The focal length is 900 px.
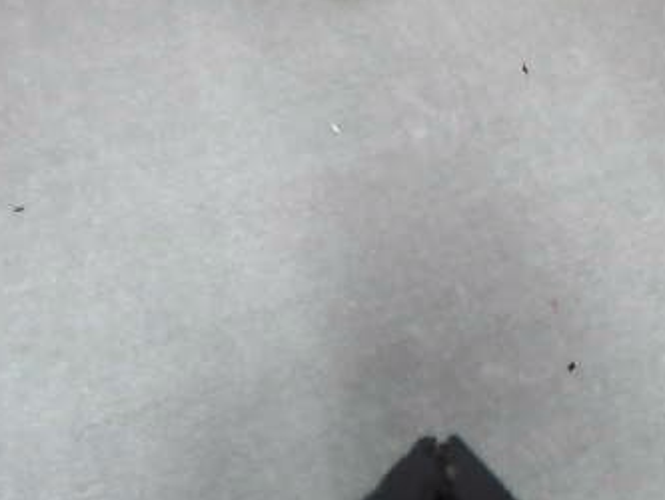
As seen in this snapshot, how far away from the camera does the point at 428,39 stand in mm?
399

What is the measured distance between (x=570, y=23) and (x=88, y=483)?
0.883 feet

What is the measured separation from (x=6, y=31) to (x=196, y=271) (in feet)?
0.520

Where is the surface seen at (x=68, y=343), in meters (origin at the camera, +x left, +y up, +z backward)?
(0.100, -0.036, -0.361)

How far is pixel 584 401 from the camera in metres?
0.315

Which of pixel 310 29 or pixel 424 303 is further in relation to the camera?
pixel 310 29

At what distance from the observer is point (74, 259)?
37.7 cm

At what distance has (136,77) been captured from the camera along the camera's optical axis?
0.414 metres

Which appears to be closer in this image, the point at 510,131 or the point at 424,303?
the point at 424,303

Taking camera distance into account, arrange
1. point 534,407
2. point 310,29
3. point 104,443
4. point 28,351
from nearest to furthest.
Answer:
1. point 534,407
2. point 104,443
3. point 28,351
4. point 310,29

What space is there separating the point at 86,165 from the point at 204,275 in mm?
76

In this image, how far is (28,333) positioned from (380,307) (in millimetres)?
136

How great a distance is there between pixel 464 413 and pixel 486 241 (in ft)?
0.230

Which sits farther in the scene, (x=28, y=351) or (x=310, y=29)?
(x=310, y=29)

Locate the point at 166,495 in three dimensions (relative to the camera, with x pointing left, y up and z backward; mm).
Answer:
(58, -87, -327)

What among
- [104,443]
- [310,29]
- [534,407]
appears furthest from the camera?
[310,29]

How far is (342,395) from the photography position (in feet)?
1.088

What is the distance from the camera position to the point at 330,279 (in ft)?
1.162

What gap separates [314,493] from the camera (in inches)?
12.48

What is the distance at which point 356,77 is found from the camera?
0.396m

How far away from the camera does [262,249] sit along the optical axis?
36.5cm

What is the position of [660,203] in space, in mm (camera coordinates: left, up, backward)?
(-128, 19, -345)

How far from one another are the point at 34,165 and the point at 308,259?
12.7cm
